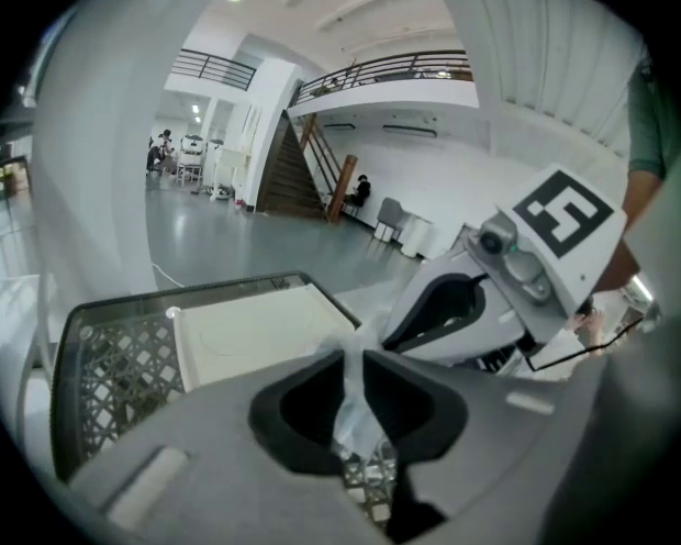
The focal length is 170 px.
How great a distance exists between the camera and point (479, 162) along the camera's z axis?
214.5 cm

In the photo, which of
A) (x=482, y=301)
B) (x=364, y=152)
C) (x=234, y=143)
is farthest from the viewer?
(x=364, y=152)

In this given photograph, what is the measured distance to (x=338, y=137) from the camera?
4.29 m

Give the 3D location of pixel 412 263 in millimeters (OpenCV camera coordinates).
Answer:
(1232, -160, 2689)

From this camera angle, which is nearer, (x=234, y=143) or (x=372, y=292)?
(x=372, y=292)

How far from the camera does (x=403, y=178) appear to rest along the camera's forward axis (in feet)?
10.63

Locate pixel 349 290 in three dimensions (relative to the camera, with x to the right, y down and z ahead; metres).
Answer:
(0.074, 0.144, 1.299)

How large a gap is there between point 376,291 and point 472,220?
2594 millimetres

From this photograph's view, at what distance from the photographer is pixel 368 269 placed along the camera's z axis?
5.835ft

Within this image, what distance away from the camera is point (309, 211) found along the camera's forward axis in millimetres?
2844

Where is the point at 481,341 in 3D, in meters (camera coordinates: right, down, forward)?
(0.087, 0.043, 0.079)

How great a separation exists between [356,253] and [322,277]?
89.9 centimetres

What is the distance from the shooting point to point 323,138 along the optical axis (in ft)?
10.34

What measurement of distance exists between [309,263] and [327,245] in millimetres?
589

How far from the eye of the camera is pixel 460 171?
95.65 inches

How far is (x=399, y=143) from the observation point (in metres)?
3.15

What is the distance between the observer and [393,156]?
3.30 m

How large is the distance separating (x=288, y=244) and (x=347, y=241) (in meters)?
1.01

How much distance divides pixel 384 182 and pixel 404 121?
4.859ft

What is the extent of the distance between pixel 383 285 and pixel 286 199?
2.17 metres

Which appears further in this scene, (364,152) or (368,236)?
(364,152)

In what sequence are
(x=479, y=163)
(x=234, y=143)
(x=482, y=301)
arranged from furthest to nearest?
(x=234, y=143), (x=479, y=163), (x=482, y=301)

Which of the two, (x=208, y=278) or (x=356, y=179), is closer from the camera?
(x=208, y=278)
